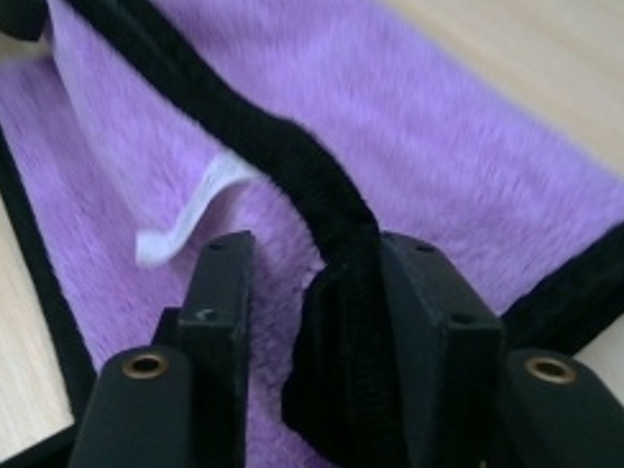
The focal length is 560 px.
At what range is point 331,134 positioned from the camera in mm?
183

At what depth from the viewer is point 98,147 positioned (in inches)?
6.34

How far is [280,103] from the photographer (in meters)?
0.19

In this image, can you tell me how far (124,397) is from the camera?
6.1 centimetres

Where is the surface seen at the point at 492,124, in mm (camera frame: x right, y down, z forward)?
(55, -34, 177)

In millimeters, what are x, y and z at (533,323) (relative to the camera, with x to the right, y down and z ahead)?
(40, 16, 105)

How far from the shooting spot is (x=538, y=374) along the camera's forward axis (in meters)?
0.07

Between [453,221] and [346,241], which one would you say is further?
[453,221]

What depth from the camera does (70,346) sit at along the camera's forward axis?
0.15 metres

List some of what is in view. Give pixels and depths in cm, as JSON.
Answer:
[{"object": "label", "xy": [193, 223], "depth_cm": 13.3}]

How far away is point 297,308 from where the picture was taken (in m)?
0.12

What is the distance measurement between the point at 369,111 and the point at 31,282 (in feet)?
0.40

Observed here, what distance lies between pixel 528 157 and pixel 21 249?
0.517ft

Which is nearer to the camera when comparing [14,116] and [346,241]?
[346,241]

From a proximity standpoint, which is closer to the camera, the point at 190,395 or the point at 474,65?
the point at 190,395

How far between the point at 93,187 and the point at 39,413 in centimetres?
7.4

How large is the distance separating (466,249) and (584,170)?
0.04 m

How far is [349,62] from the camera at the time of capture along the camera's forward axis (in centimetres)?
19.8
